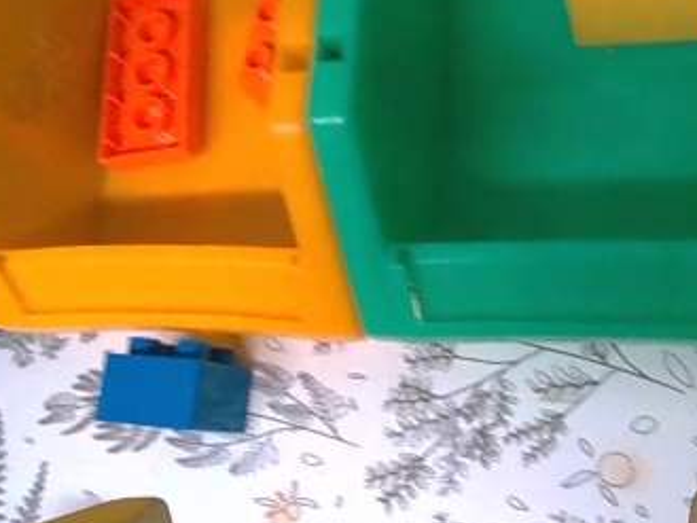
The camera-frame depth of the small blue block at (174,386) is 23.3 centimeters.
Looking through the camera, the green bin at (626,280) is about 18.3 centimeters away.
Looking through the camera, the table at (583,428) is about 22.0 centimeters away.
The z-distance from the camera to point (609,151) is 22.9 centimeters.
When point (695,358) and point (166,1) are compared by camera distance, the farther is point (166,1).
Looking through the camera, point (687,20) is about 21.6 centimeters away.
